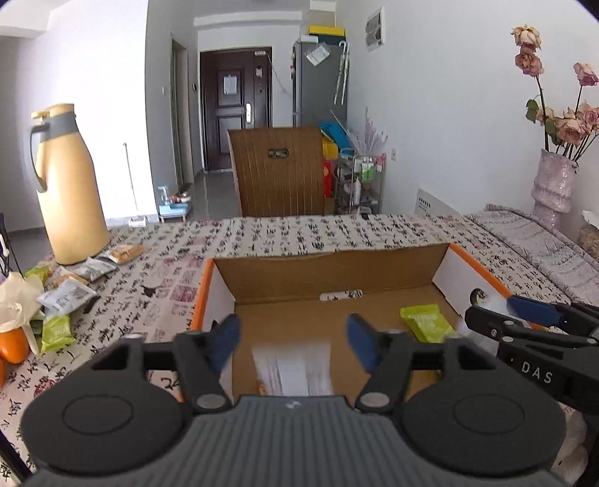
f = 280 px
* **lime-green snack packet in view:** YES
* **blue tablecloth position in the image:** Not in view
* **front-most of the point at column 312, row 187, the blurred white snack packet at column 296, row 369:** The blurred white snack packet at column 296, row 369
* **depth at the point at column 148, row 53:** 186.3 cm
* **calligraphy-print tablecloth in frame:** YES
